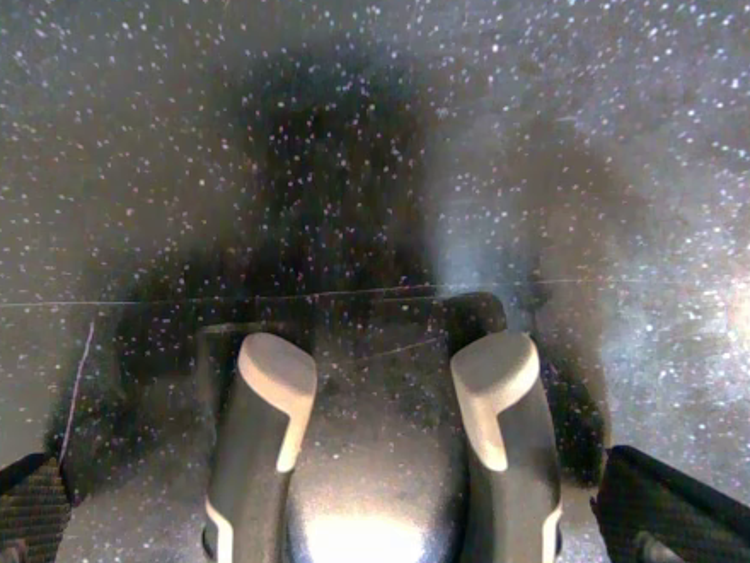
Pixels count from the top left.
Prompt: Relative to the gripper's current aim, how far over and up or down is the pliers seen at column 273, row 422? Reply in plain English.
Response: The planar move that aligns the end effector with the pliers seen at column 273, row 422 is 6 mm left and 25 mm up.

